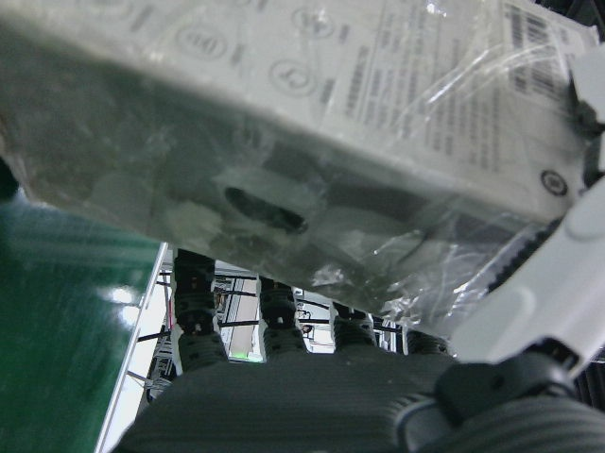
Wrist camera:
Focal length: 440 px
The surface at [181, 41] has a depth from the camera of 8 cm.
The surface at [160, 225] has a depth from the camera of 12 cm.
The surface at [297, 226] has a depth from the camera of 11 cm.
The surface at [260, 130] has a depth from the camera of 9 cm.
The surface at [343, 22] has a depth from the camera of 10 cm.
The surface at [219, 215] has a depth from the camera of 11 cm.
